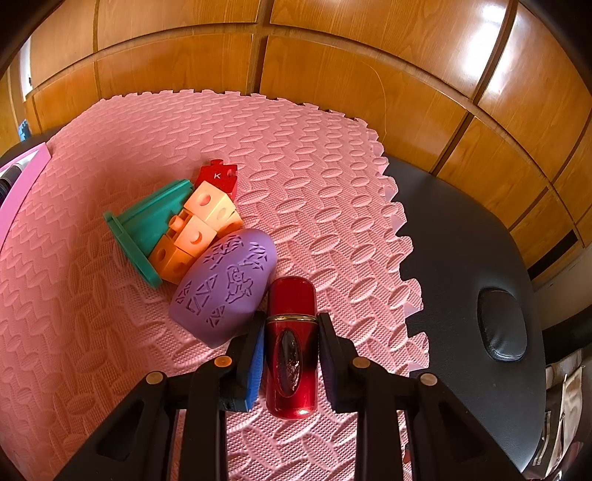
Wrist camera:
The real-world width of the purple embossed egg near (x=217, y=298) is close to 3.9 cm.
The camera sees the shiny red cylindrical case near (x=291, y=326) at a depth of 10.4 cm.
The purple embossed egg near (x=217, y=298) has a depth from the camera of 10.2 cm.
